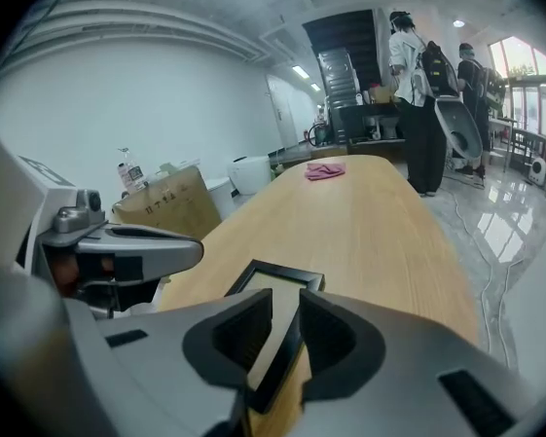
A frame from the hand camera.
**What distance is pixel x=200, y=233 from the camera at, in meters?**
0.913 meters

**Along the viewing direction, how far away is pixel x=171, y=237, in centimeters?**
12.9 centimeters

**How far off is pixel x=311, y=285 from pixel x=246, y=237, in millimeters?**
176 millimeters

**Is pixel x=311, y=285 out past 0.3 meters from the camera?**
no

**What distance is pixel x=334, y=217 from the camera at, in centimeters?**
27.2 centimeters

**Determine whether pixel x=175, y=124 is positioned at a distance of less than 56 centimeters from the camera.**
no

